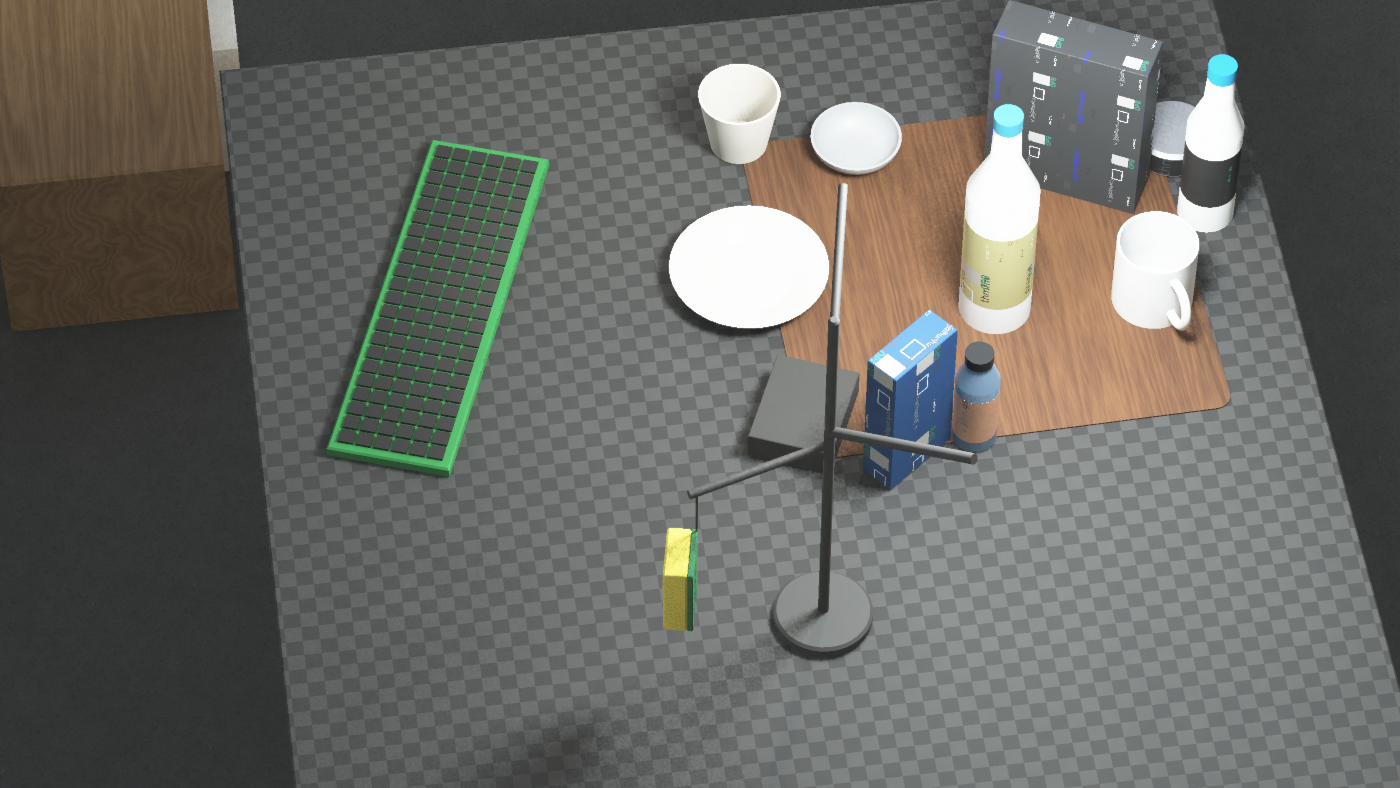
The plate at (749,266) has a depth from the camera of 5.47 m.
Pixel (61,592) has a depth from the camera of 6.31 m.
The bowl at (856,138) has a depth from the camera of 5.58 m.
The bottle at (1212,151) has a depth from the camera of 5.41 m.
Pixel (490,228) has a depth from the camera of 5.48 m.
